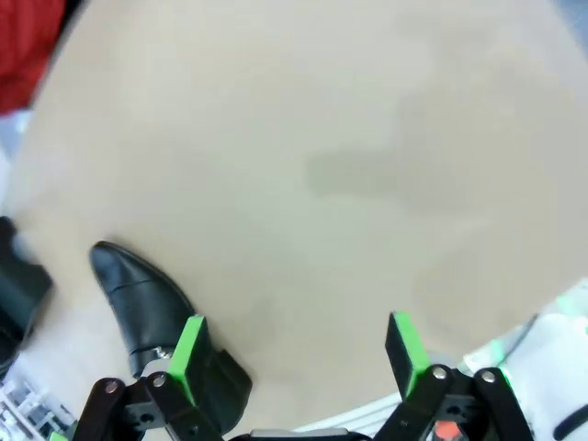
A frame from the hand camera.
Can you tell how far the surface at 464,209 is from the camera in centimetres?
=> 26.5 cm.
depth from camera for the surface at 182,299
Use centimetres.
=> 36.3 cm.
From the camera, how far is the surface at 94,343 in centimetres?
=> 48.0 cm.
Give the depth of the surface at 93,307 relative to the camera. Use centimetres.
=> 44.2 cm.
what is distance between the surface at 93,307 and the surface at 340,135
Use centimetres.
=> 43.9 cm.
